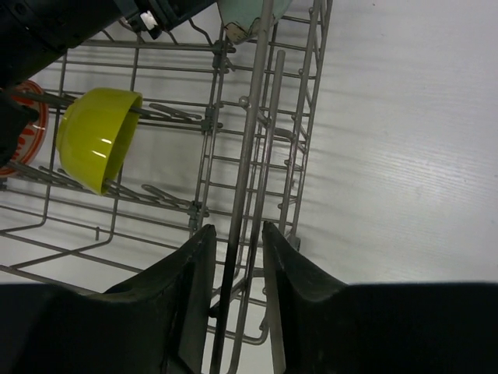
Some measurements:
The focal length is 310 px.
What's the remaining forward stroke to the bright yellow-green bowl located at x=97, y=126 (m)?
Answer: Looks like 0.13 metres.
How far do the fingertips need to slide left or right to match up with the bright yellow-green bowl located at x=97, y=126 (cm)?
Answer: From here, 12 centimetres left.
